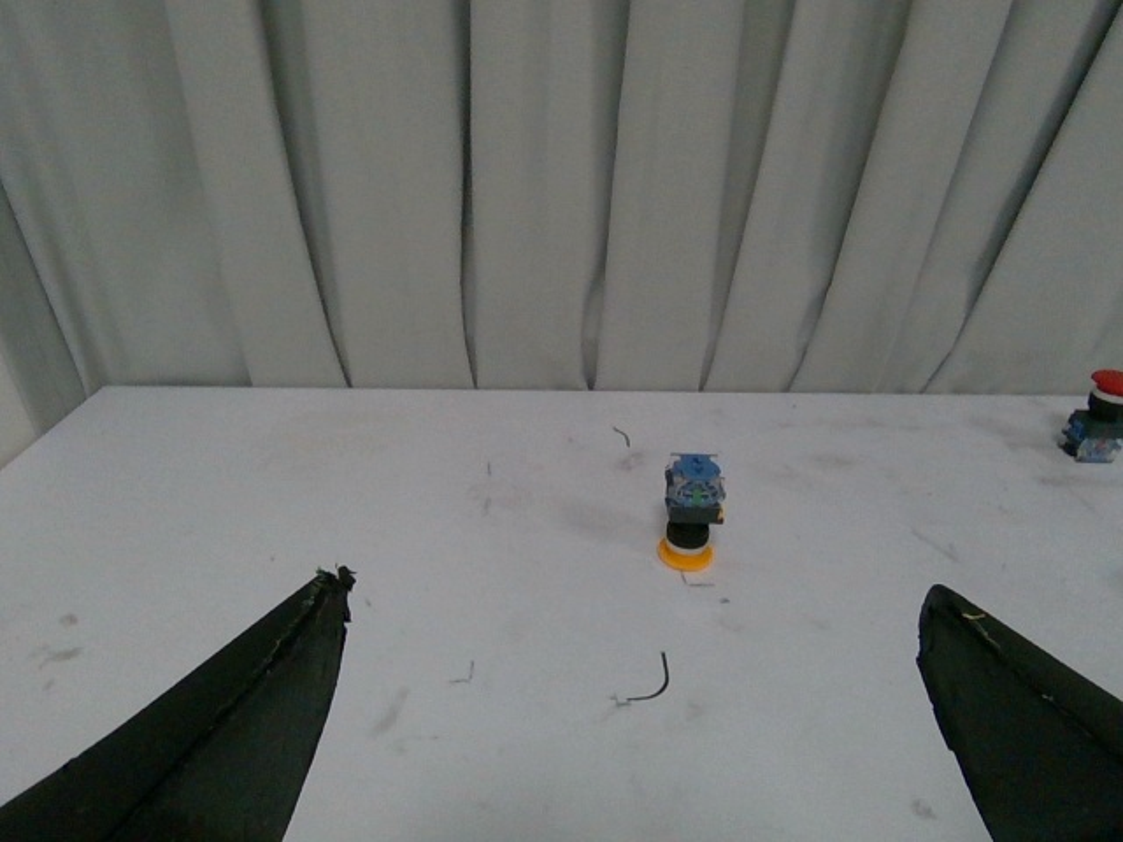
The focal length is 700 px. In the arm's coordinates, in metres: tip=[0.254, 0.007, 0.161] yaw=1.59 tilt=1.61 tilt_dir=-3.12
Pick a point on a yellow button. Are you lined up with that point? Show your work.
Yellow button: at (688, 520)
Where the gripper would land if it went straight down: below the picture
Offset right in the picture ≈ 0.081 m
Offset up in the picture ≈ 0.304 m
Picture right, in the arm's axes = (cos(yaw), sin(yaw)) = (cos(1.59), sin(1.59)) = (-0.019, 1.000)
Picture up, in the arm's axes = (-sin(yaw), cos(yaw)) = (-1.000, -0.019)
Move = offset right × picture right + offset up × picture up = 0.081 × (-0.019, 1.000) + 0.304 × (-1.000, -0.019) = (-0.306, 0.075) m
New position = tip + move = (0.254, 0.007) + (-0.306, 0.075) = (-0.052, 0.082) m
Length of the move = √((-0.306)² + 0.075²) = 0.315 m
Lined up (within 0.02 m)? 0.315 ≥ 0.02, so no
